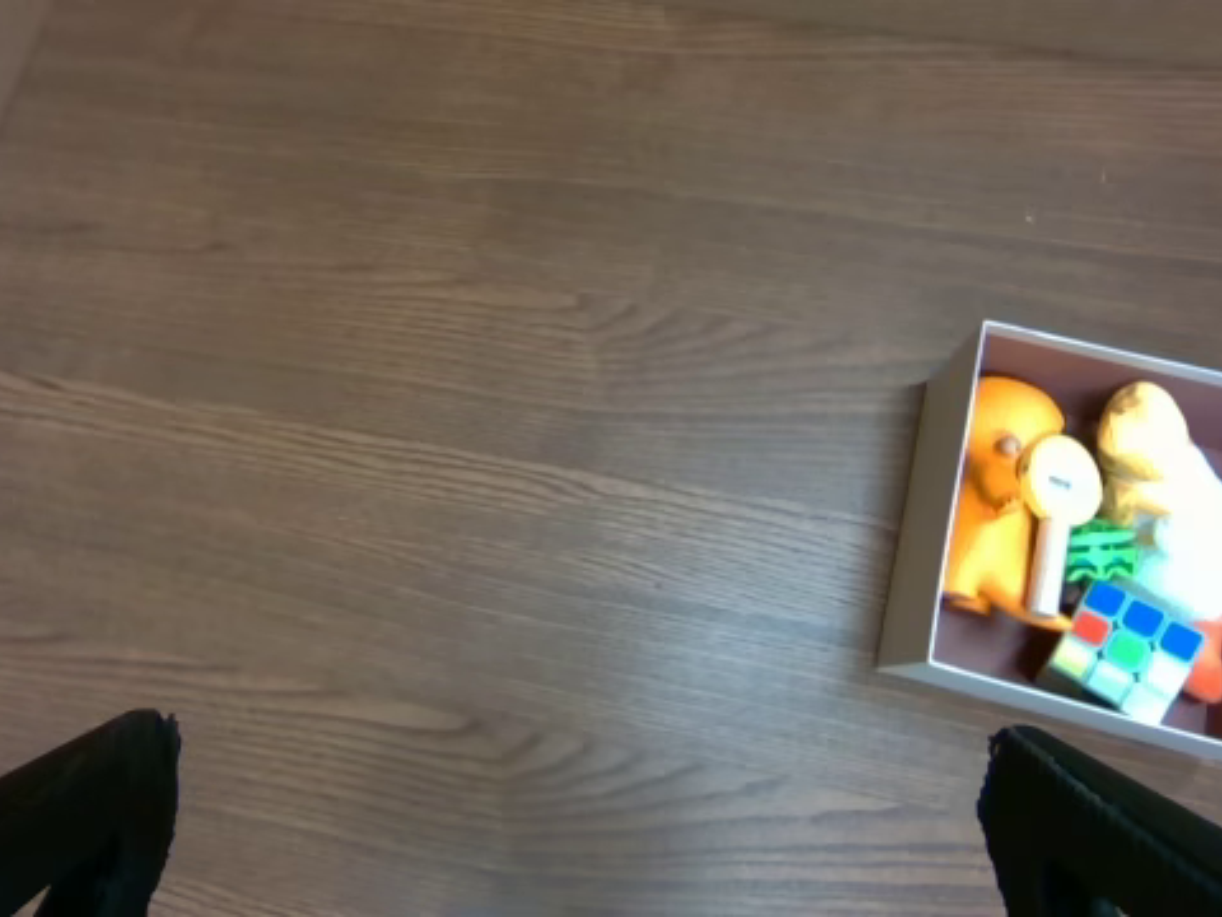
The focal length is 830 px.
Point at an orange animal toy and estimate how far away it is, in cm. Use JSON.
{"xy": [1017, 411], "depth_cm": 46.7}
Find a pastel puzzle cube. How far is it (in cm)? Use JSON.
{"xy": [1129, 650], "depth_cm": 42.7}
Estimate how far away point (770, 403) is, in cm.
53.9
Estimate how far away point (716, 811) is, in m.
0.474
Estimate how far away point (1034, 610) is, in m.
0.430
